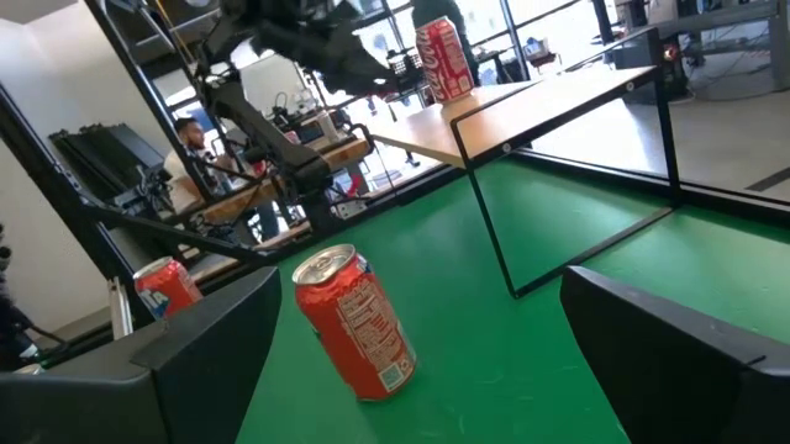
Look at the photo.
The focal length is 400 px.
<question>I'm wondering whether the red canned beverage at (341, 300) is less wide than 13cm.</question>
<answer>Yep.</answer>
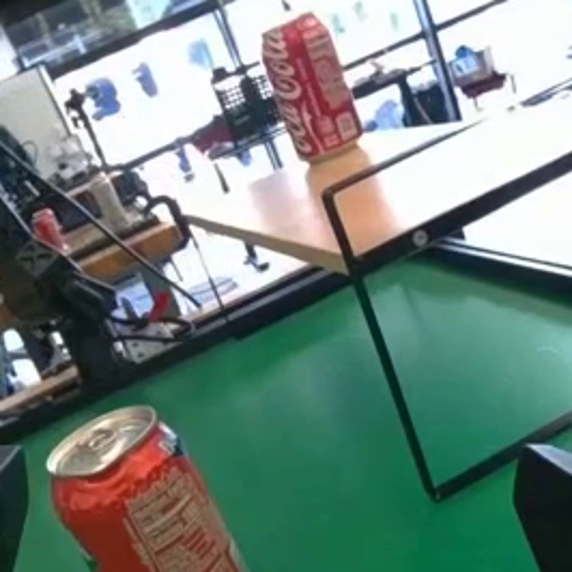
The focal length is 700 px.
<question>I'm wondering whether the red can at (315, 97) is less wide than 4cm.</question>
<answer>Nope.</answer>
